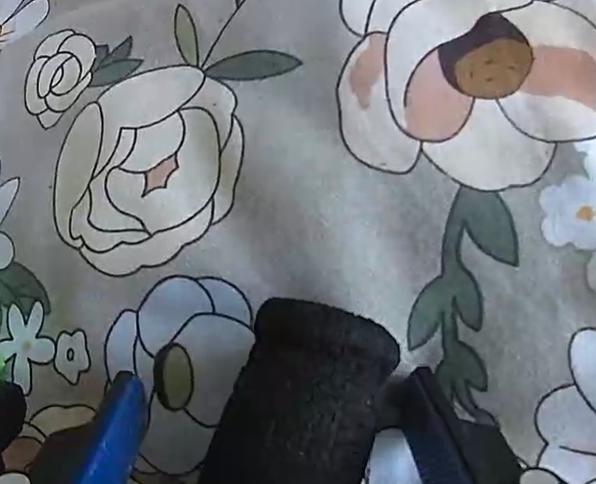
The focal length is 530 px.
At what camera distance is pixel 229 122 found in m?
0.142

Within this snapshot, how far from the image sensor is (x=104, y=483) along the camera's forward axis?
8.5 centimetres

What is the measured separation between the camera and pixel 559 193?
11.8cm

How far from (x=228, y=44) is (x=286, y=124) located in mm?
35

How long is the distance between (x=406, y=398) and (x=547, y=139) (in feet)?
0.239

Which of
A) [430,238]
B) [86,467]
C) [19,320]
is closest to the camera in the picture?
[86,467]

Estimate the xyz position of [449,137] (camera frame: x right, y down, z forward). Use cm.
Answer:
(3.8, -2.6, 12.7)

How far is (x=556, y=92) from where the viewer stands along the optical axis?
0.414 feet

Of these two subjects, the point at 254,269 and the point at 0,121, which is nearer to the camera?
the point at 254,269

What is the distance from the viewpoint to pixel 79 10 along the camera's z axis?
176 millimetres

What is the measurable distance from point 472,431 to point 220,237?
2.99 inches

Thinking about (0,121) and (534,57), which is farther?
(0,121)

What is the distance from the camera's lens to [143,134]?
0.148 m

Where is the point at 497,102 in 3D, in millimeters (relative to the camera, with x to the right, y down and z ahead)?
(52, -36, 128)

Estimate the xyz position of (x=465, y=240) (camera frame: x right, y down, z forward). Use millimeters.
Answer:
(39, 0, 119)

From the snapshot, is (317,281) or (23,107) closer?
(317,281)

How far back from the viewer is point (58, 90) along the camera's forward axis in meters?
0.166

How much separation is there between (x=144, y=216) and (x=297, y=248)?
0.044m

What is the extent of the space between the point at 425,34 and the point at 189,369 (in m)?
0.109

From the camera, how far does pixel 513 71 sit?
5.12 inches

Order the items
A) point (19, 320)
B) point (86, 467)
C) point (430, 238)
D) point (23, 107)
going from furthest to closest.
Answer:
point (23, 107), point (19, 320), point (430, 238), point (86, 467)

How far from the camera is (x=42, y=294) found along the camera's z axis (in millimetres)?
143

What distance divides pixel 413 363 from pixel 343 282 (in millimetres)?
25
